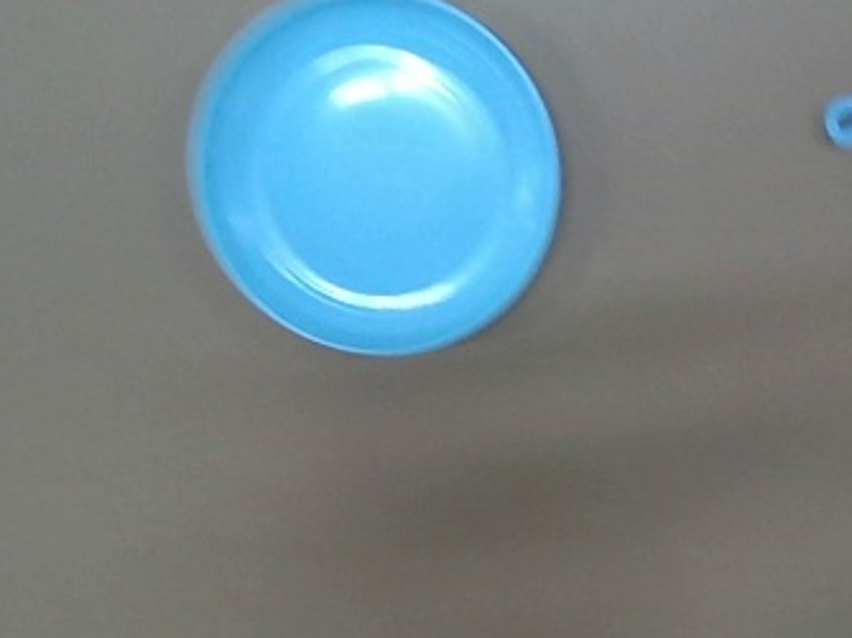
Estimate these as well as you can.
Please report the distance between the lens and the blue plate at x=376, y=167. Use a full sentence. Seen from the camera, the blue plate at x=376, y=167 lies at a depth of 55.2 centimeters.
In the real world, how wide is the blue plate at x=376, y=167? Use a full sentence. The physical width of the blue plate at x=376, y=167 comes out to 20.2 centimeters.
